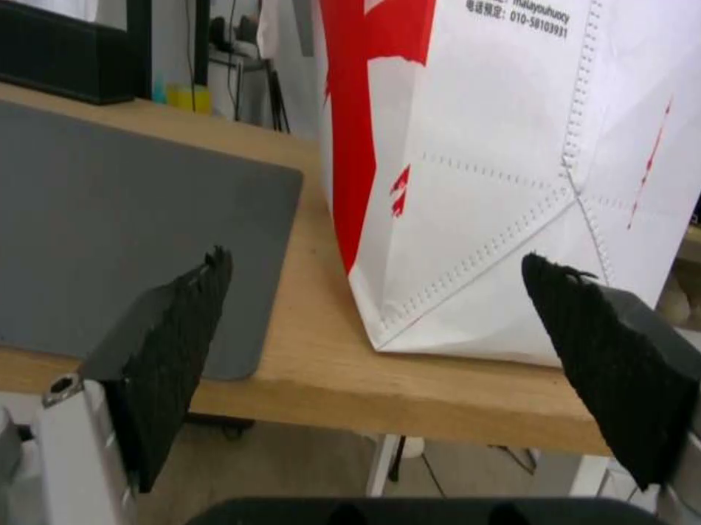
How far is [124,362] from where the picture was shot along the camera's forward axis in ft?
0.25

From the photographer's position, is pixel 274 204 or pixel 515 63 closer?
pixel 515 63

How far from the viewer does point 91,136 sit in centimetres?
43.4

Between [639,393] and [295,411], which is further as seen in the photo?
[295,411]

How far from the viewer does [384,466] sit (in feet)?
3.40

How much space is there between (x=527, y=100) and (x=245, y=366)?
19.0 cm

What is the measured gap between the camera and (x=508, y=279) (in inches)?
8.50

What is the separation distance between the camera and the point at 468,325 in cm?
22.2

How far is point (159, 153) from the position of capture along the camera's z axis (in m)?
0.45

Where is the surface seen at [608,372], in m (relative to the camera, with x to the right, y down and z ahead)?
(0.065, 0.021, 0.090)

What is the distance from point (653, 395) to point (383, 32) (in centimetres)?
18.2

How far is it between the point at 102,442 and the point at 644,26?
0.27 meters

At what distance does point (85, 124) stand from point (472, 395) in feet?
1.73

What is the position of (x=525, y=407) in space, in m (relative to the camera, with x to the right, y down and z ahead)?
(0.108, 0.067, 0.220)

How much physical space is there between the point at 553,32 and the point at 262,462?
1160 mm

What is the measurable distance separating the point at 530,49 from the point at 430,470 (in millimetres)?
1229

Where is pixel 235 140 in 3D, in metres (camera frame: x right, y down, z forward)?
(-0.196, -0.155, 0.607)

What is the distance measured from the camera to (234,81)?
1.73 meters

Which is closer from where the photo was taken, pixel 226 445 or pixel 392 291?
pixel 392 291

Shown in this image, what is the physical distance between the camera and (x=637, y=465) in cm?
8.2

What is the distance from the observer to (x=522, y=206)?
8.17 inches

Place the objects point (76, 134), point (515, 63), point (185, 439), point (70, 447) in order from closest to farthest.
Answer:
point (70, 447) → point (515, 63) → point (76, 134) → point (185, 439)

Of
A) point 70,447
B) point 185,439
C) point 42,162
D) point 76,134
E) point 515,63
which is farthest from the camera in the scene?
point 185,439
